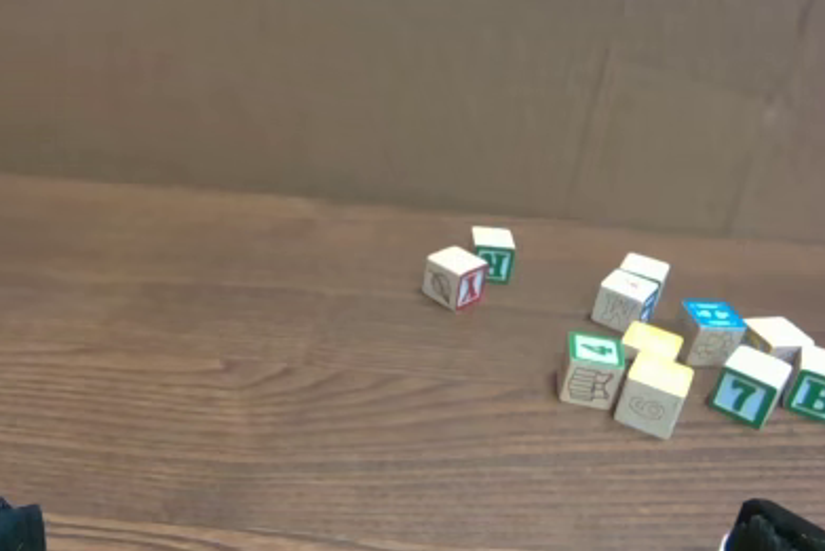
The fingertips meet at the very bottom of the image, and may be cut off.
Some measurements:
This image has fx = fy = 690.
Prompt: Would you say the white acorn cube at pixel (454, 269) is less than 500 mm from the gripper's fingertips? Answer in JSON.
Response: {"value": true}

